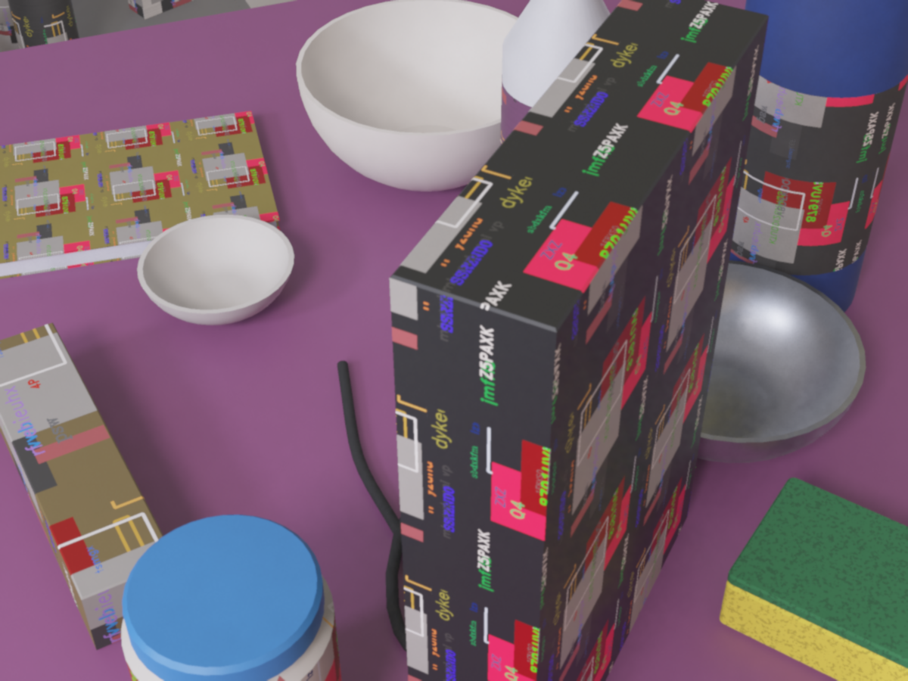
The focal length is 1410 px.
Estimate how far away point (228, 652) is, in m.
0.509
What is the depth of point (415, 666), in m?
0.534
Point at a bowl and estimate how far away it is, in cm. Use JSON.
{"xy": [216, 268], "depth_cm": 84.4}
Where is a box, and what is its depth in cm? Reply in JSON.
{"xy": [73, 477], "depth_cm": 67.4}
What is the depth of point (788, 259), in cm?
77.4
